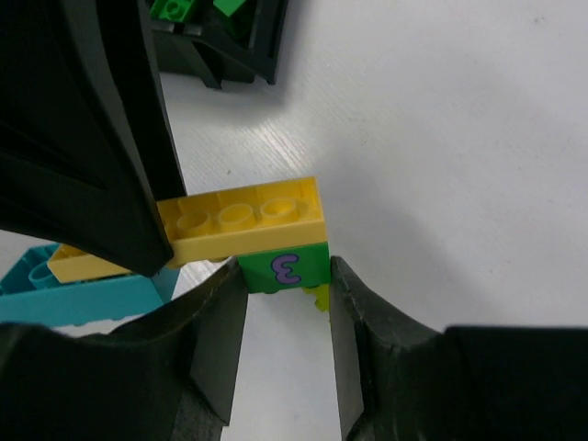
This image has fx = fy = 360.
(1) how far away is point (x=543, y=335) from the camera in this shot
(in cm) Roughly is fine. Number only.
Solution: 3
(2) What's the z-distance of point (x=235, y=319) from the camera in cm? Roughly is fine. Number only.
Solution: 12
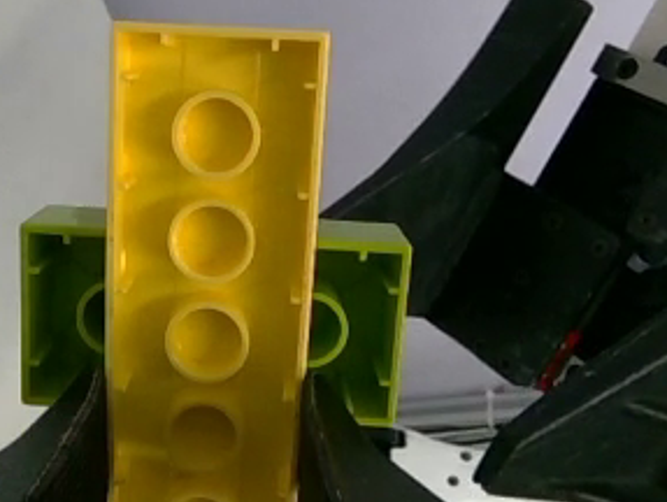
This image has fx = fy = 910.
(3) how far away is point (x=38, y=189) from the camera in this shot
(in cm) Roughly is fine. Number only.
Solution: 49
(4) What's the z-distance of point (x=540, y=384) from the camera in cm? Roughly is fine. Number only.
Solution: 25
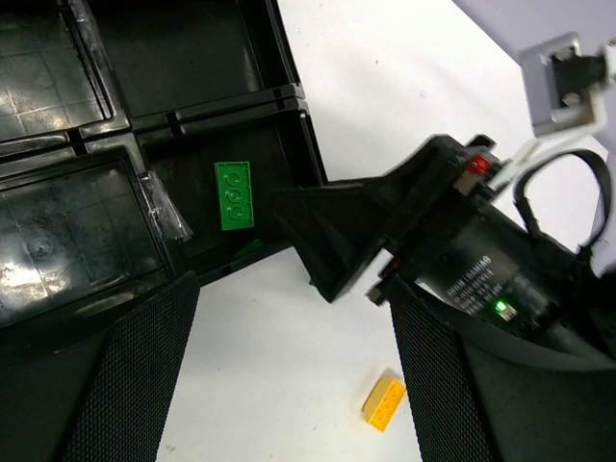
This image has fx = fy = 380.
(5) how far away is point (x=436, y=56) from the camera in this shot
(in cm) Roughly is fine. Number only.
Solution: 49
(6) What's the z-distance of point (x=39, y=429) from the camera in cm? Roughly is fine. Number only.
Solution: 6
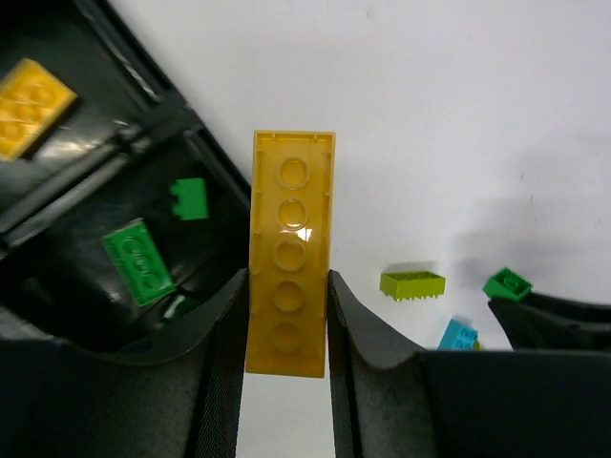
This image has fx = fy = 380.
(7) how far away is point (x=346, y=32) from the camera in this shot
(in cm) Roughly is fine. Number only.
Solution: 35
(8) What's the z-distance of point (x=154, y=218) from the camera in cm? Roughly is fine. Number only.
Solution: 31
